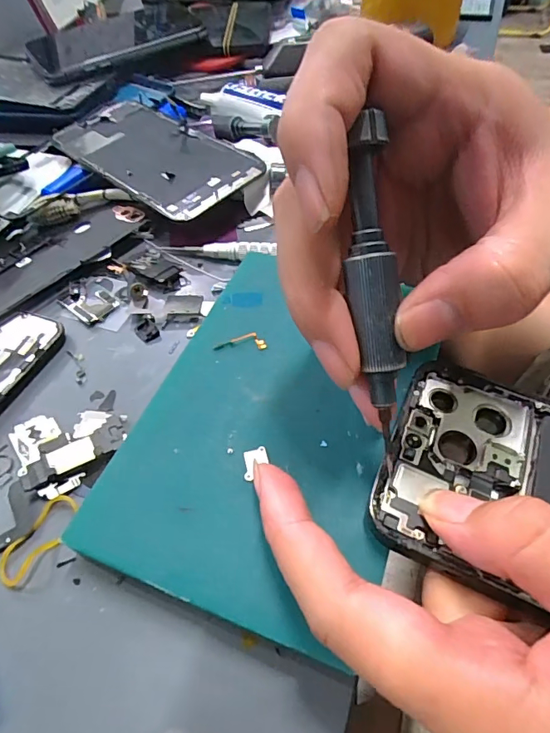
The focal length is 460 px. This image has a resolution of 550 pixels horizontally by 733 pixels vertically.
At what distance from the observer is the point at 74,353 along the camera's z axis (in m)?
0.234

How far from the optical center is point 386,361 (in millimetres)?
137

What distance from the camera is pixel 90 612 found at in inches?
6.33

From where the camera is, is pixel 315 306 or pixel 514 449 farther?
pixel 514 449

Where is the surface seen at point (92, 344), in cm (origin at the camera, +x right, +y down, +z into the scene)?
(-9.4, -1.1, 23.9)

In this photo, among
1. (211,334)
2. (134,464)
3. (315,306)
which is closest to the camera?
(315,306)

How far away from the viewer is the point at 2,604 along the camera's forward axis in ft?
0.538

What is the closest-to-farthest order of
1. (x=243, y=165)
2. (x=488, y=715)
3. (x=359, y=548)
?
(x=488, y=715) < (x=359, y=548) < (x=243, y=165)

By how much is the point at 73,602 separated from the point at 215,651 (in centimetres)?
5.4

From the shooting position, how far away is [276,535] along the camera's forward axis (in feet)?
0.455

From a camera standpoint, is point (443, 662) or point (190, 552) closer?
point (443, 662)

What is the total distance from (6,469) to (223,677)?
122 millimetres

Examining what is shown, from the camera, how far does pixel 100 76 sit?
386 millimetres

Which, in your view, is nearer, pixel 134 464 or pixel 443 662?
pixel 443 662

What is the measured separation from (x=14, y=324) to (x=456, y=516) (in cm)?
22.7

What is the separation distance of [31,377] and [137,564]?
118mm

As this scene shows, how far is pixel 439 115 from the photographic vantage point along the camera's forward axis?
13.3 cm

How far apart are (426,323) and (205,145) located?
0.241 m

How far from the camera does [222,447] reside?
7.05 inches

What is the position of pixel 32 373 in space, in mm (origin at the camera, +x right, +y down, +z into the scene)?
(-118, 3, 226)

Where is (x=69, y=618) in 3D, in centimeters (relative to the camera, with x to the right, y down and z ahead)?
(-7.1, 8.7, 16.0)

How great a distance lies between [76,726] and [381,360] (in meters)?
0.145

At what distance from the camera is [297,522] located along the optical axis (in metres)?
0.139
